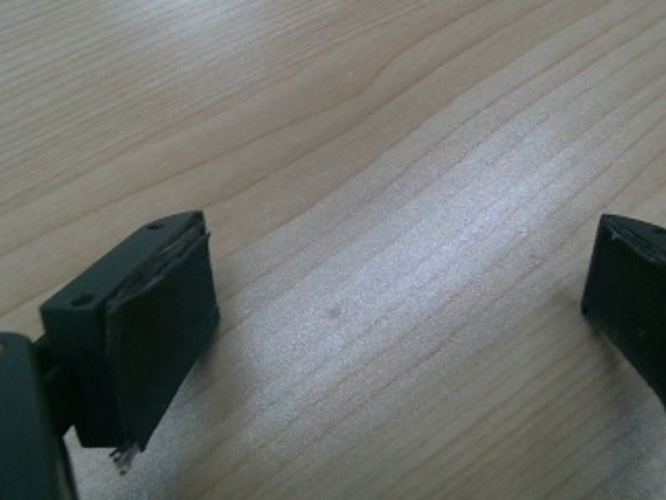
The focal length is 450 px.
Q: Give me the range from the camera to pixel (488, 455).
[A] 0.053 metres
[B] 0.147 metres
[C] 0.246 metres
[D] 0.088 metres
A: [D] 0.088 metres
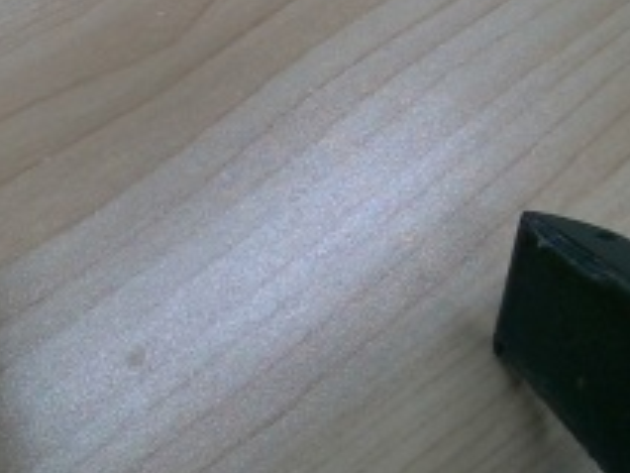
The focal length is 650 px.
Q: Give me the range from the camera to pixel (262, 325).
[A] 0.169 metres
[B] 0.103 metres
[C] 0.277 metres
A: [B] 0.103 metres
